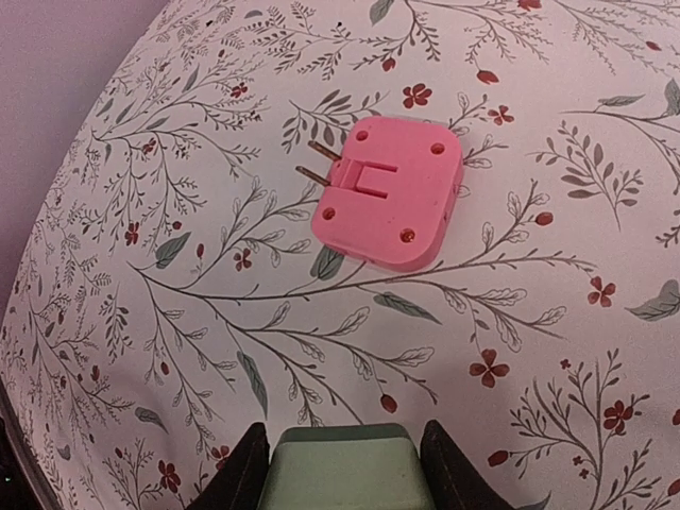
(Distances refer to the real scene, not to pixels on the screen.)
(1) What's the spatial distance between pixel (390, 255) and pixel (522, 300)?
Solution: 0.055 meters
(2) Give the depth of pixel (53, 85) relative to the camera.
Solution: 0.320 meters
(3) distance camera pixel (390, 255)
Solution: 0.138 meters
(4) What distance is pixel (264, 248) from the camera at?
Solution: 0.181 meters
